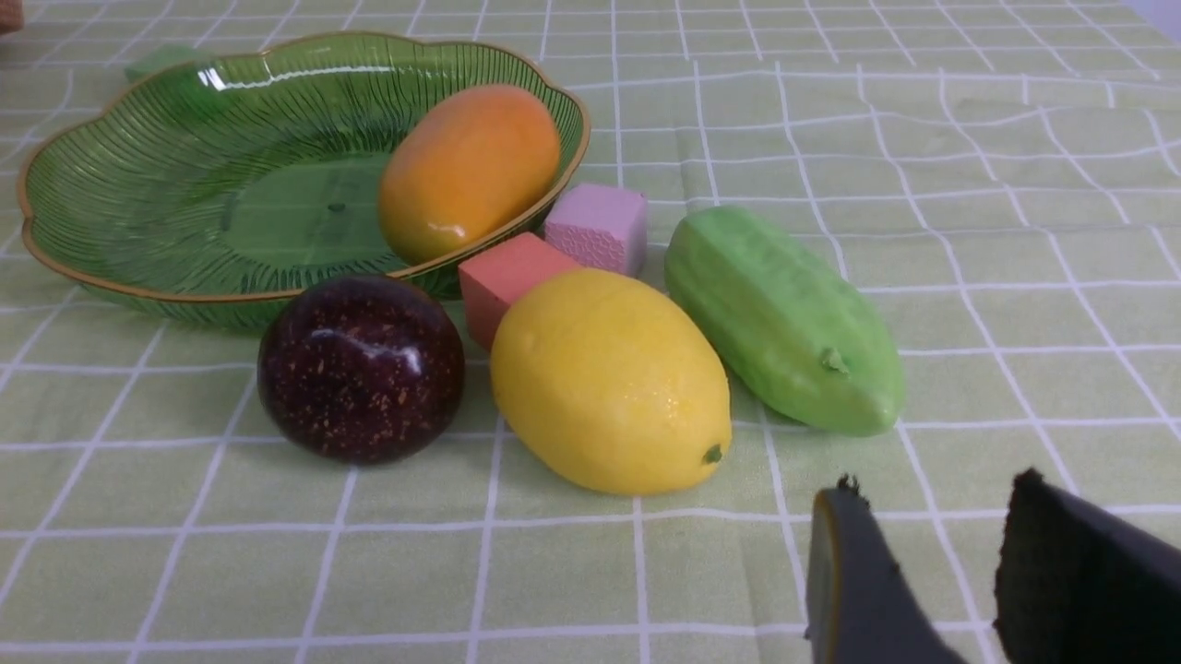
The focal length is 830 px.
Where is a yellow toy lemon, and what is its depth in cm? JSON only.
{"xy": [609, 374], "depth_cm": 25.6}
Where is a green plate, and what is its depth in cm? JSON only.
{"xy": [198, 196], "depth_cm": 42.4}
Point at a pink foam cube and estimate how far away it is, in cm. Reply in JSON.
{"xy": [596, 222], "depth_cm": 35.2}
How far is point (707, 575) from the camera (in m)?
0.27
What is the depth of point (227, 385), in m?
0.33
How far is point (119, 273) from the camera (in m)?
0.36
